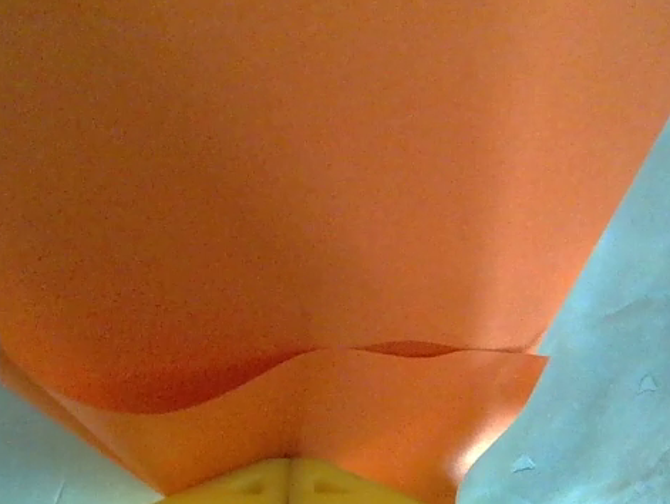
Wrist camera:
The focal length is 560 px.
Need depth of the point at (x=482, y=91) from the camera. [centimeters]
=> Roughly 7.6 centimeters.
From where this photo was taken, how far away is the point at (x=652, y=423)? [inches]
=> Roughly 7.7 inches.
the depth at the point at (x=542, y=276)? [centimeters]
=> Roughly 10.5 centimeters.
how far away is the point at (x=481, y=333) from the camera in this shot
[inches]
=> Roughly 4.0 inches.
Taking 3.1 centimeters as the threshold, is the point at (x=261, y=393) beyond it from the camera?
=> Yes.
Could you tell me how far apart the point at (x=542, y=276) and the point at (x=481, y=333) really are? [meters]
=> Roughly 0.016 meters.
